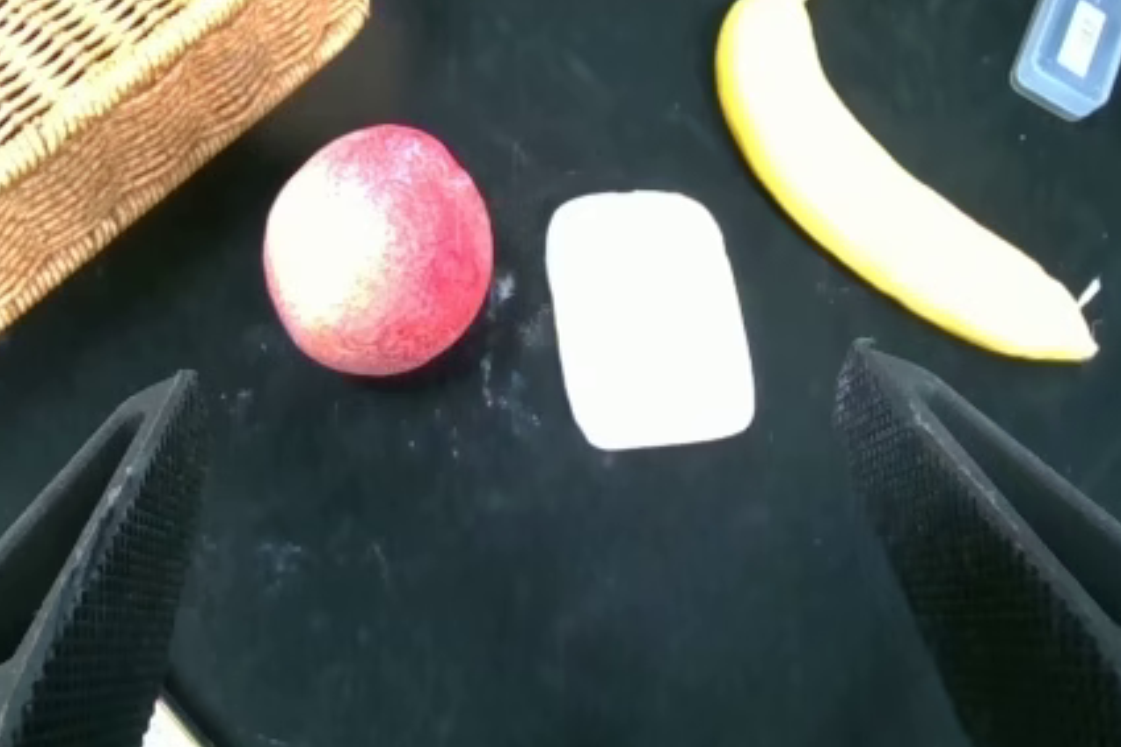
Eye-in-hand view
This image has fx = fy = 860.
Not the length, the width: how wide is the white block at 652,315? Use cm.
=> approx. 6.4 cm
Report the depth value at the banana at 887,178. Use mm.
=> approx. 289 mm
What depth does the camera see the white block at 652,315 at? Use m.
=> approx. 0.285 m
